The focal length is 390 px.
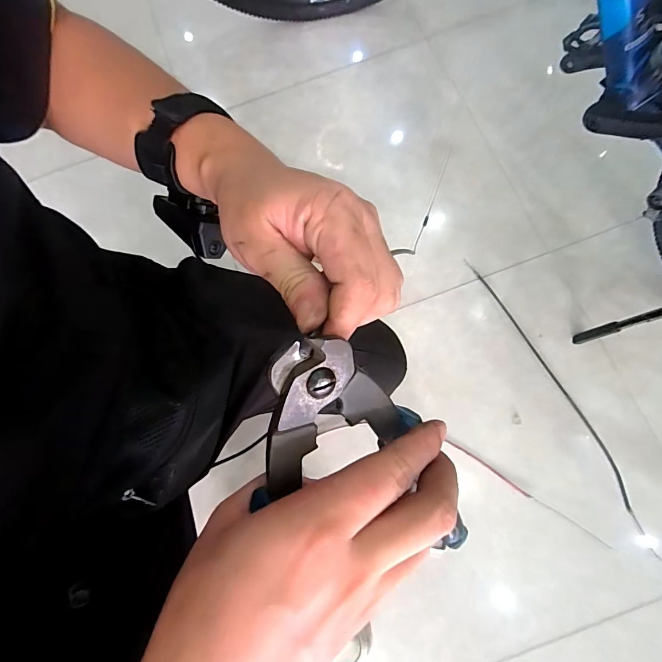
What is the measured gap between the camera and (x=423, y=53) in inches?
35.97

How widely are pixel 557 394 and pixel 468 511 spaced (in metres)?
0.27

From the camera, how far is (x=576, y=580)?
2.044 ft

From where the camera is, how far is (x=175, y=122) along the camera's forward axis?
0.23 meters

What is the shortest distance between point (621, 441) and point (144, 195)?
1.14 metres

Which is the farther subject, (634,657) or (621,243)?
(621,243)

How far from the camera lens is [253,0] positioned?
2.942 feet

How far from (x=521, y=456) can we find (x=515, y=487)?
0.175 feet

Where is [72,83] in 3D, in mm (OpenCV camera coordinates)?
(-177, -168, 263)

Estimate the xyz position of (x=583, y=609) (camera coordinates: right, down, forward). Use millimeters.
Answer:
(401, 443, 613)

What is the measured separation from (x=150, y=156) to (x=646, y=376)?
0.85 metres

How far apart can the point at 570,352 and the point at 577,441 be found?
0.16 metres

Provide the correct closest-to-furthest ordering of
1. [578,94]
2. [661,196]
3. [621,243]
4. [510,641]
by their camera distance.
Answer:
[661,196] → [510,641] → [621,243] → [578,94]

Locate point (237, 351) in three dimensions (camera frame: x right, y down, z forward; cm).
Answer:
(-10.8, 2.4, 44.4)

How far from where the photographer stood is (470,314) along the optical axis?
750 millimetres

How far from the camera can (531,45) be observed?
2.900ft

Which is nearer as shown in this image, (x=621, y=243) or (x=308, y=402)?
(x=308, y=402)

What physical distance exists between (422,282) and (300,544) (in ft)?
2.23

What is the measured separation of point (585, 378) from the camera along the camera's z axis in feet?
2.31

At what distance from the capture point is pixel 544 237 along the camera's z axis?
79.1cm

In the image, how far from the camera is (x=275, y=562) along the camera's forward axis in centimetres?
14.2

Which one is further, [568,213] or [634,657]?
[568,213]

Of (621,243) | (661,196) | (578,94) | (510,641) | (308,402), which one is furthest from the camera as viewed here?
(578,94)
